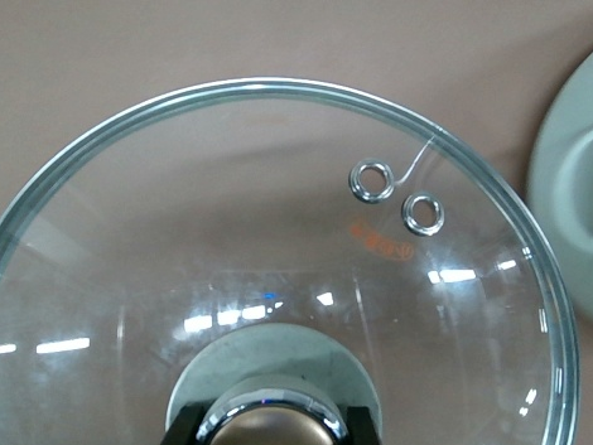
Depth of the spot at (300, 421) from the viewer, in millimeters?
134 millimeters
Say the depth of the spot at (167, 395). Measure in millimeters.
200 millimeters
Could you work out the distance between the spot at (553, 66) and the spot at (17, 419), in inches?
15.7 inches
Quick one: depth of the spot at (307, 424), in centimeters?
13.4 centimeters
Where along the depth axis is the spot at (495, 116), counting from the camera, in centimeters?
36.8 centimeters
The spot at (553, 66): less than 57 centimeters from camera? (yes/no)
Yes
